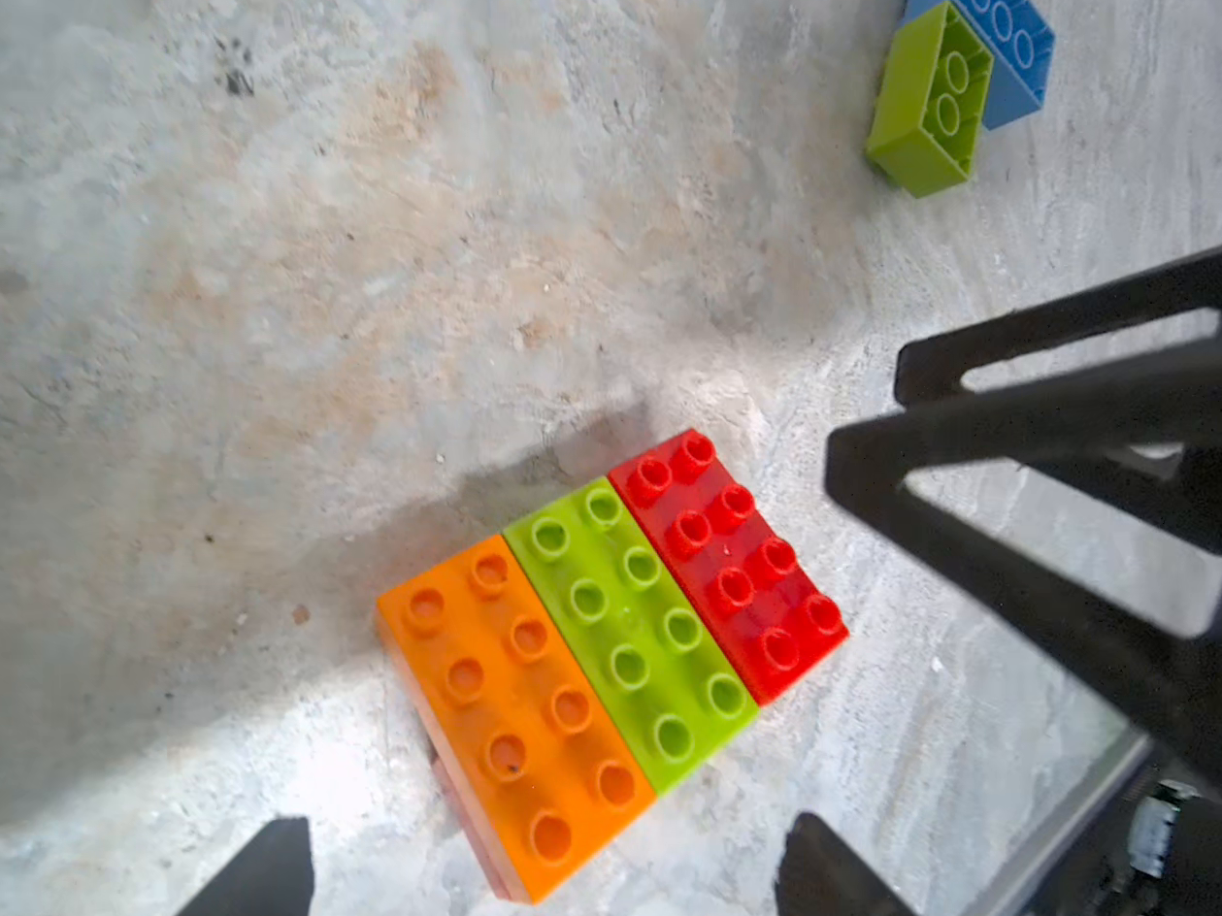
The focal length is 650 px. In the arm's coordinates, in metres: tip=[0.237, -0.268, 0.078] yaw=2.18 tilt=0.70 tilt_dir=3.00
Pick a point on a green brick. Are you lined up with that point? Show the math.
Green brick: at (658, 671)
Where the gripper would land, going straight down: (453, 749)
Gap right in the picture ≈ 0.044 m
Gap up in the picture ≈ 0.009 m
Picture right, in the arm's axes = (cos(yaw), sin(yaw)) = (cos(2.18), sin(2.18)) = (-0.572, 0.820)
Picture up, in the arm's axes = (-sin(yaw), cos(yaw)) = (-0.820, -0.572)
Move = gap right × picture right + gap up × picture up = 0.044 × (-0.572, 0.820) + 0.009 × (-0.820, -0.572) = (-0.033, 0.031) m
Target = tip + move = (0.237, -0.268) + (-0.033, 0.031) = (0.204, -0.237) m
Distance to move = √((-0.033)² + 0.031²) = 0.045 m
Lined up (within 0.02 m)? 0.045 ≥ 0.02, so no
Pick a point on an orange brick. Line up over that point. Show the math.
Orange brick: at (554, 789)
Where the gripper would land, going straight down: (453, 749)
Gap right in the picture ≈ 0.019 m
Gap up in the picture ≈ -0.008 m
Picture right, in the arm's axes = (cos(yaw), sin(yaw)) = (cos(2.18), sin(2.18)) = (-0.572, 0.820)
Picture up, in the arm's axes = (-sin(yaw), cos(yaw)) = (-0.820, -0.572)
Move = gap right × picture right + gap up × picture up = 0.019 × (-0.572, 0.820) + (-0.008) × (-0.820, -0.572) = (-0.004, 0.020) m
Target = tip + move = (0.237, -0.268) + (-0.004, 0.020) = (0.233, -0.248) m
Distance to move = √((-0.004)² + 0.020²) = 0.02040 m
Already lined up (within 0.02 m)? 0.02040 ≥ 0.02, so no
